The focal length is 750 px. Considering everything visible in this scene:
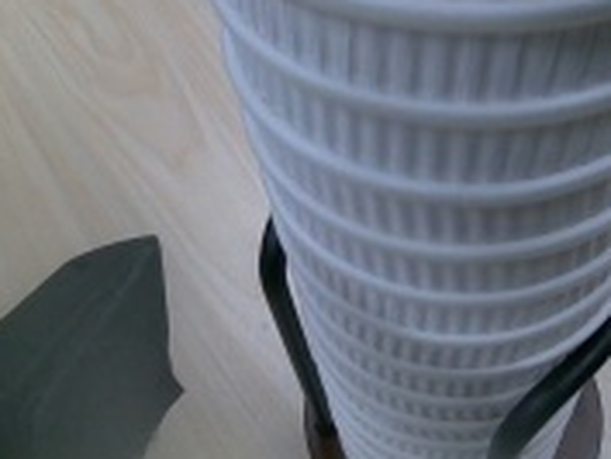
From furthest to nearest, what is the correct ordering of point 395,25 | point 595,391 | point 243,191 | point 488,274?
point 243,191, point 595,391, point 488,274, point 395,25

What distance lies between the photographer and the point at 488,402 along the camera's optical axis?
0.16 meters

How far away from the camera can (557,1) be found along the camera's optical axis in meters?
0.08

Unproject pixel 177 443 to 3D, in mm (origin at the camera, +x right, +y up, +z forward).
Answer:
(-47, -80, 287)

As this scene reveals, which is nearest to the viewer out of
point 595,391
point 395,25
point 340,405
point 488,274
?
point 395,25

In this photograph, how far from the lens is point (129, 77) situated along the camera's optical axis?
40.0 centimetres

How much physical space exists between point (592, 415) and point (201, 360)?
0.493ft

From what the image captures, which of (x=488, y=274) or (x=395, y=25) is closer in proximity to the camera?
(x=395, y=25)

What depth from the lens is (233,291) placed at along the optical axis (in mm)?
319

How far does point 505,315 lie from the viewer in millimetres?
129

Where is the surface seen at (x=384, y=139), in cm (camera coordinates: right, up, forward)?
(1.1, 1.2, 9.9)

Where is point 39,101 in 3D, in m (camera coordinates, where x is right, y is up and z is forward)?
(-0.134, 0.065, 0.400)

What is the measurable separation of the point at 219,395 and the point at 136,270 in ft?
0.74

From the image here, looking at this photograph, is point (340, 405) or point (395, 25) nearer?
point (395, 25)

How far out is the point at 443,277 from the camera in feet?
0.40

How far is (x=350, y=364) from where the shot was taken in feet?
0.55

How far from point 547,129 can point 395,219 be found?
2.8 cm

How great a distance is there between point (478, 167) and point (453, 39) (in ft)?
0.07

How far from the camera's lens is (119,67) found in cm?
40.6

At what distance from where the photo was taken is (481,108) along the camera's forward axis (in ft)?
0.29

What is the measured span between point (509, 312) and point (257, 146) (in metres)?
0.05

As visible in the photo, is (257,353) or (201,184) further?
(201,184)

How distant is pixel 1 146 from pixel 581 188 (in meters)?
0.34
